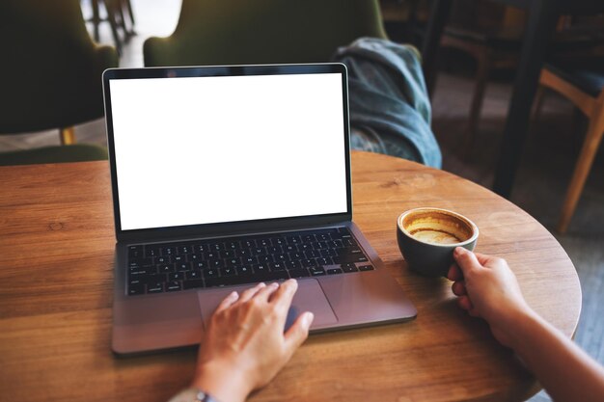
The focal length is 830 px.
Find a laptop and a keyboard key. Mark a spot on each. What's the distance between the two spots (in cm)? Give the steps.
Laptop: at (235, 200), depth ~ 100.6 cm
Keyboard key: at (247, 279), depth ~ 92.2 cm
Offset across the image ~ 9.0 cm
Depth offset = 100.6 - 92.2 = 8.4 cm
Distance = sqrt(offset across the image**2 + depth offset**2) = sqrt(9.0**2 + 8.4**2) = 12.3 cm
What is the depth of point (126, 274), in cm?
92.0
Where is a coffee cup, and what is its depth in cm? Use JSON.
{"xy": [433, 238], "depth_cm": 97.4}
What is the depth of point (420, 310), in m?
0.899
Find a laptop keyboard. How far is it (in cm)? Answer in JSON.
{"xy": [243, 259], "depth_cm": 95.3}
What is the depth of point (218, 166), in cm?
100.3
